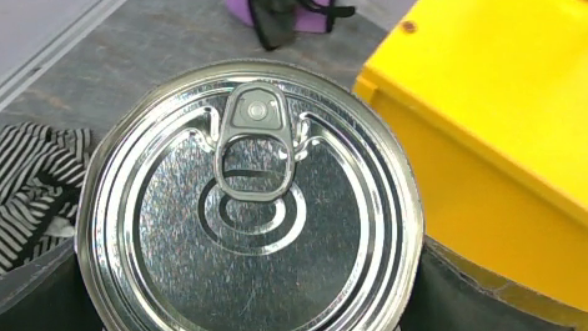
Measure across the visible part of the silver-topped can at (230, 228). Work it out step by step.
Real size ≈ 8.1 cm
Opposite edges: (82, 194), (414, 272)
Apparent size = √((414 − 82)² + (272 − 194)²) = 341 px
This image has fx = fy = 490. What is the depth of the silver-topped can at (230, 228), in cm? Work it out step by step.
Depth = focal length × real size / apparent size = 490 × 8.1 / 341 = 11.6 cm
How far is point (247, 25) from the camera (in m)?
0.696
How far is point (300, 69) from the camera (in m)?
0.125
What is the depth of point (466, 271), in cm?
10.4
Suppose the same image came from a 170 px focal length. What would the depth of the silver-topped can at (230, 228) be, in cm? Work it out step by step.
Depth = focal length × real size / apparent size = 170 × 8.1 / 341 = 4.0 cm
